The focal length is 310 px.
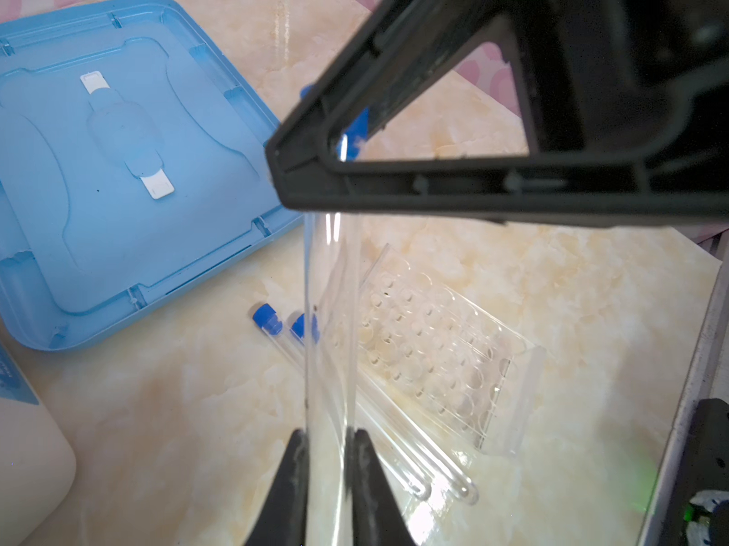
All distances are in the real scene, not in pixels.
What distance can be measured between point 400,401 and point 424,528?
0.230 feet

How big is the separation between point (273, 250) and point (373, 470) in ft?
0.660

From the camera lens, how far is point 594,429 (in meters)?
0.254

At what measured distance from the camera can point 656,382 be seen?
285 millimetres

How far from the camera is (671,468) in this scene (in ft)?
0.837

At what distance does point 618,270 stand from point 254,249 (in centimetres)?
34.5

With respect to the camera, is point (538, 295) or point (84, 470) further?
point (538, 295)

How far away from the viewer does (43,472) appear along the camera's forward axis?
0.436ft

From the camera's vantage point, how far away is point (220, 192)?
0.254 m

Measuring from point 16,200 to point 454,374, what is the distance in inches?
14.29

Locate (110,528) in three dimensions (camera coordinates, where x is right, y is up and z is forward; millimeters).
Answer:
(-144, -136, 157)

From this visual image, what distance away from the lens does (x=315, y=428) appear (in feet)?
0.310

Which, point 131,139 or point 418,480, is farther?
point 131,139

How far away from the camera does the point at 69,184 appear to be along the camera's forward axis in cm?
22.3

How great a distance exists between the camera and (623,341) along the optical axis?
29.5cm

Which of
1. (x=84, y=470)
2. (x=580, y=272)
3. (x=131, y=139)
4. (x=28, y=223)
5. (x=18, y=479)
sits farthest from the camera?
(x=580, y=272)

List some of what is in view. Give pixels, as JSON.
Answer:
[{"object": "clear rack", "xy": [436, 349]}, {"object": "clear blue-capped tube", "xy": [331, 303]}]

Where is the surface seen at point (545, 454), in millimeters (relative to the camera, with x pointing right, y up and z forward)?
(127, -122, 237)
